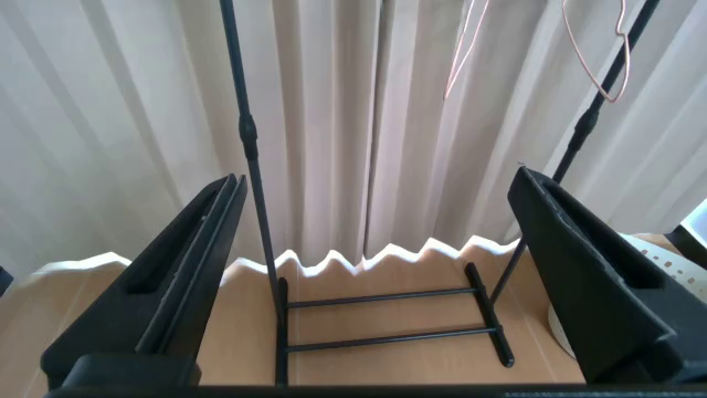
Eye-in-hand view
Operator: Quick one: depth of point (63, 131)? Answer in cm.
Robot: 101.5
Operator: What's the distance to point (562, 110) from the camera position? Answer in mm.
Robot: 1101
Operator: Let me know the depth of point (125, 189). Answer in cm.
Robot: 119.3
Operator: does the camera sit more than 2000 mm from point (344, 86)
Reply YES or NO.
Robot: NO
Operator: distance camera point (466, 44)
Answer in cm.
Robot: 94.3
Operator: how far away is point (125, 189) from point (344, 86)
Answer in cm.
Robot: 80.8
